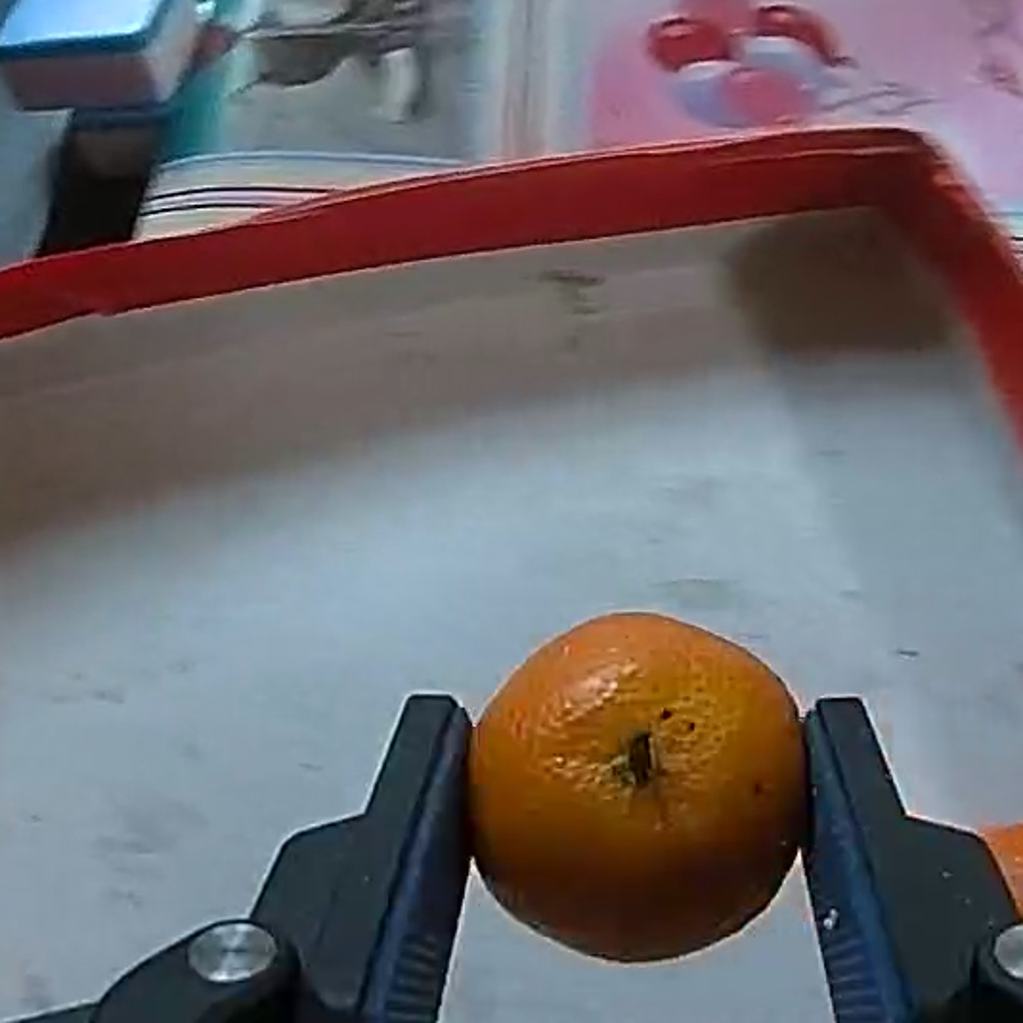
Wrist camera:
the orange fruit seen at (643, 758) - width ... 3 cm
